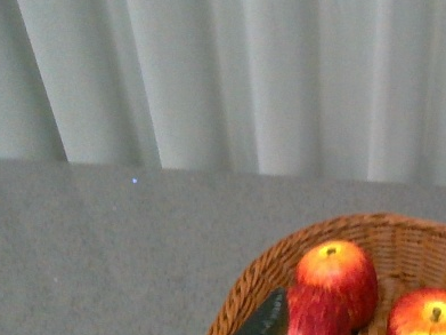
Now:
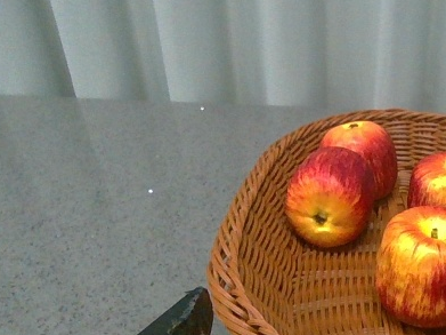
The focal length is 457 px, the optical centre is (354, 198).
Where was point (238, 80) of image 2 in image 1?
[231, 145]
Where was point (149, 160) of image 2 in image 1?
[131, 253]
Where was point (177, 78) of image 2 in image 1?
[167, 146]
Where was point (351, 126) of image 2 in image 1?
[329, 252]
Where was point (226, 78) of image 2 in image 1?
[218, 143]
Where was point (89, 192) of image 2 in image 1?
[64, 299]
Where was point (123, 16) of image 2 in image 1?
[114, 82]
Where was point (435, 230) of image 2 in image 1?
out of view
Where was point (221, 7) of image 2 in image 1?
[212, 75]
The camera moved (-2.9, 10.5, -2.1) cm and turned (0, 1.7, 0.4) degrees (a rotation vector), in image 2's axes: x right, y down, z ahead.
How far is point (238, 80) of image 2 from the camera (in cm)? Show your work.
Same point in image 1: (231, 145)
Lens distortion: small
Corrected for the turn = (231, 145) rotated by (0, -1.7, -0.4) degrees = (216, 145)
Parallax in y = 145 - 80 = 65 px
Pixels from centre = 145 - 198 = -53 px
Depth = (focal length × move down - pixels from centre × move ahead) / parallax = (457 × 10.5 - (-53) × (-2.1)) / 65 = (4798.5 - 111.3) / 65 = 4687.2 / 65 = 72.1 cm
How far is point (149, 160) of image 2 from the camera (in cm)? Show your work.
Same point in image 1: (131, 253)
Lens distortion: small
Corrected for the turn = (131, 253) rotated by (0, -1.7, -0.4) degrees = (114, 255)
Parallax in y = 255 - 160 = 95 px
Pixels from centre = 255 - 198 = 57 px
Depth = (focal length × move down - pixels from centre × move ahead) / parallax = (457 × 10.5 - 57 × (-2.1)) / 95 = (4798.5 - (-119.7)) / 95 = 4918.2 / 95 = 51.8 cm
